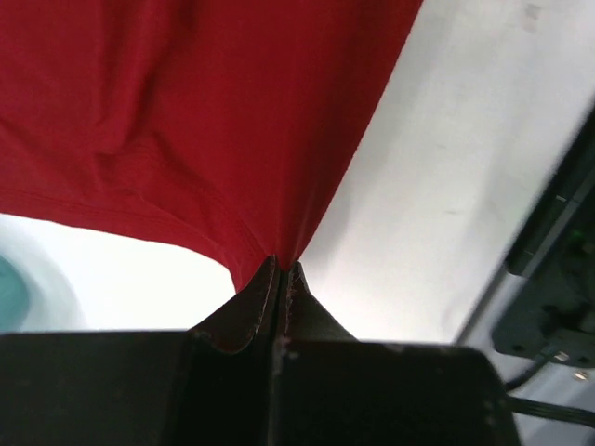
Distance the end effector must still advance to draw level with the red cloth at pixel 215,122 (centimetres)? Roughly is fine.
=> Looks like 7cm.
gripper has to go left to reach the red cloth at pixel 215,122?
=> yes
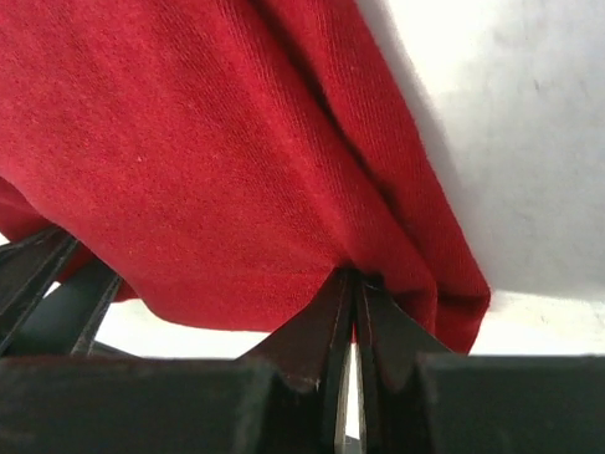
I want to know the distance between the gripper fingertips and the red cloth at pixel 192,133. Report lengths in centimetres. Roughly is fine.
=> Distance is 6cm.
